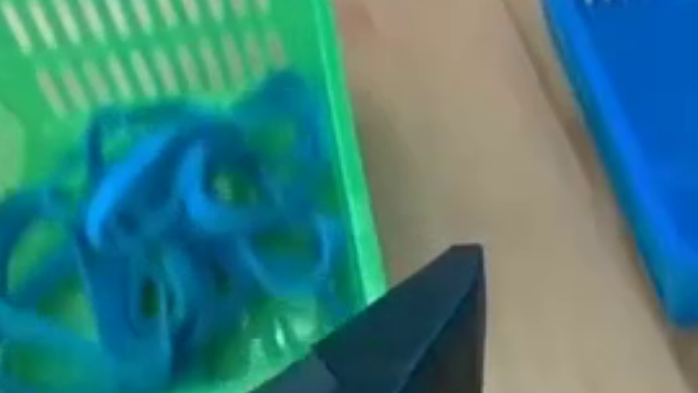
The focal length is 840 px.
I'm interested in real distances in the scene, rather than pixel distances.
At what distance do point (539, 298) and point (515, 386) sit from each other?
0.03 m

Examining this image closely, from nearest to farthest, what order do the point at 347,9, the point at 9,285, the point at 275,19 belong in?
the point at 9,285 < the point at 275,19 < the point at 347,9

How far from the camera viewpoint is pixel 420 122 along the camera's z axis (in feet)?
0.90

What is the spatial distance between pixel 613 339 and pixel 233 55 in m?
0.15

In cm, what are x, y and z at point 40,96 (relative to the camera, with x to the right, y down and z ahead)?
(-9.2, -3.1, 28.3)

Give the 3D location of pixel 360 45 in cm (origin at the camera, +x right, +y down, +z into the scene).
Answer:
(0.5, -5.4, 30.0)

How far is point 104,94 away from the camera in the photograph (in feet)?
0.94

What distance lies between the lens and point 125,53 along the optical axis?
0.28 meters

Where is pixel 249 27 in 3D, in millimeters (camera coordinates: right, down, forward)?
(-30, -53, 273)

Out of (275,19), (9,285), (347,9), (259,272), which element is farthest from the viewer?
(347,9)

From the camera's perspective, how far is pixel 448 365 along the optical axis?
80 millimetres

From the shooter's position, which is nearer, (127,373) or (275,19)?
(127,373)

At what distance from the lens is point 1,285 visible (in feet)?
0.80

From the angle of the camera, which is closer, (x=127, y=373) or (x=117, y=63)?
(x=127, y=373)

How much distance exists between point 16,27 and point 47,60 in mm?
13

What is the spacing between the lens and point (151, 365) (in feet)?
0.72

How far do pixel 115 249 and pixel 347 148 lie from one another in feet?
0.21

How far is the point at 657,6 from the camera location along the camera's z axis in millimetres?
285

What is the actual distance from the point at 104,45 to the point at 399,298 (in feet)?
0.68

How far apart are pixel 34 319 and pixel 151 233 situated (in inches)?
1.27

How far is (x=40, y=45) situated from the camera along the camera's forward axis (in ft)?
0.89

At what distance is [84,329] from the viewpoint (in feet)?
0.80

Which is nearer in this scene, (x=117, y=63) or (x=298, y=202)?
(x=298, y=202)
